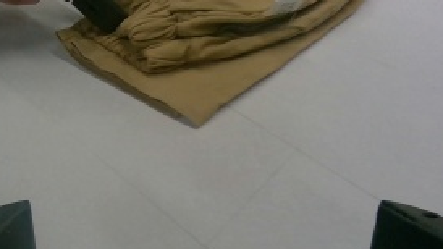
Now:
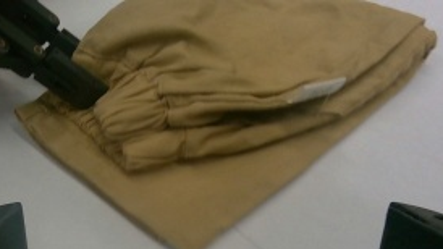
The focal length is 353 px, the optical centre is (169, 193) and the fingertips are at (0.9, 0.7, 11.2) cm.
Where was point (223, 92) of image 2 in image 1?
[218, 10]
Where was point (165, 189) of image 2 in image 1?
[176, 83]
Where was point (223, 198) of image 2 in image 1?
[220, 86]
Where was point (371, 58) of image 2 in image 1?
out of view
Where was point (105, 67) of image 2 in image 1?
out of view
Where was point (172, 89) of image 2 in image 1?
[180, 7]
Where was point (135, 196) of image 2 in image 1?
[154, 87]
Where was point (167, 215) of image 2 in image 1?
[179, 98]
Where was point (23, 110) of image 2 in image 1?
[62, 33]
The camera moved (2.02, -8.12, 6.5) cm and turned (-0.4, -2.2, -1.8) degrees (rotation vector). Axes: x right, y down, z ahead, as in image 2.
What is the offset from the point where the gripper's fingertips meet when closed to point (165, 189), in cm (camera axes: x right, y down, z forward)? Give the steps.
Match in image 1: (176, 83)
Lens distortion: small
With the camera's turn undone = (176, 83) rotated by (0.4, 2.2, 1.8) degrees = (193, 81)
Disparity in y = 81 - 189 = -108 px
Pixels from centre = 81 - 193 = -112 px
Depth = (focal length * move down - pixels from centre * move ahead) / disparity = (353 * (-8.12) - (-112) * 6.5) / (-108) = (-2866.36 - (-728)) / (-108) = -2138.36 / (-108) = 19.8 cm
Right of the camera = (x - centre x) * depth / focal length = (165 - 169) * 19.8 / 353 = -0.2 cm
Down from the camera = (y - centre y) * depth / focal length = (189 - 193) * 19.8 / 353 = -0.2 cm
From the fingertips = (right, down, depth) - fingertips = (-0.2, -0.2, 19.8) - (0.9, 0.7, 11.2) = (-1.1, -0.9, 8.6) cm
Is that point where the fingertips would close? no
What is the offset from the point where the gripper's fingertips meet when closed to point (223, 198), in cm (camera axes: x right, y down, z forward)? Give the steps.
Match in image 1: (220, 86)
Lens distortion: small
With the camera's turn undone = (220, 86) rotated by (0.4, 2.2, 1.8) degrees = (237, 84)
Disparity in y = 84 - 198 = -114 px
Pixels from centre = 84 - 193 = -109 px
Depth = (focal length * move down - pixels from centre * move ahead) / disparity = (353 * (-8.12) - (-109) * 6.5) / (-114) = (-2866.36 - (-708.5)) / (-114) = -2157.86 / (-114) = 18.9 cm
Right of the camera = (x - centre x) * depth / focal length = (223 - 169) * 18.9 / 353 = 2.9 cm
Down from the camera = (y - centre y) * depth / focal length = (198 - 193) * 18.9 / 353 = 0.3 cm
From the fingertips = (right, down, depth) - fingertips = (2.9, 0.3, 18.9) - (0.9, 0.7, 11.2) = (2.0, -0.4, 7.7) cm
Is that point where the fingertips would close? no
